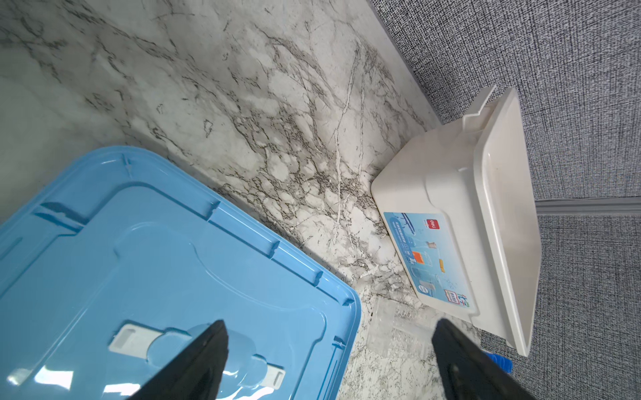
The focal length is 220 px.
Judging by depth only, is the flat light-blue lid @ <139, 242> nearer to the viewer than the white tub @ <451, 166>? yes
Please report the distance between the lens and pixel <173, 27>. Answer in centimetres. 20.3 cm
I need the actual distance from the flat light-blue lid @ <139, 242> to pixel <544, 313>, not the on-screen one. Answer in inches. 38.8 in
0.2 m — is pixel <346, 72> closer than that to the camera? no
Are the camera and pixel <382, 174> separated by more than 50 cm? no
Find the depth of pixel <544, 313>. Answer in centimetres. 67.9 cm
